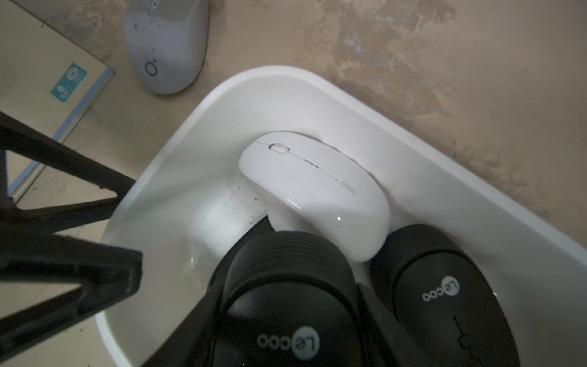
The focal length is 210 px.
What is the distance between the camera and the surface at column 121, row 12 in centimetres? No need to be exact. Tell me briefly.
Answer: Measured from the camera, the surface at column 121, row 12 is 23 cm away.
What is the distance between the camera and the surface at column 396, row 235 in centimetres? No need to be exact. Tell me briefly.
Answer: Measured from the camera, the surface at column 396, row 235 is 14 cm away.
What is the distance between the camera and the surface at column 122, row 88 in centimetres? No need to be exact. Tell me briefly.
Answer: Measured from the camera, the surface at column 122, row 88 is 21 cm away.
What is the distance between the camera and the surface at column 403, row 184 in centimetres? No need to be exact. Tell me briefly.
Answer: Measured from the camera, the surface at column 403, row 184 is 14 cm away.
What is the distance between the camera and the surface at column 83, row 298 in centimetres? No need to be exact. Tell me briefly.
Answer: Measured from the camera, the surface at column 83, row 298 is 7 cm away.
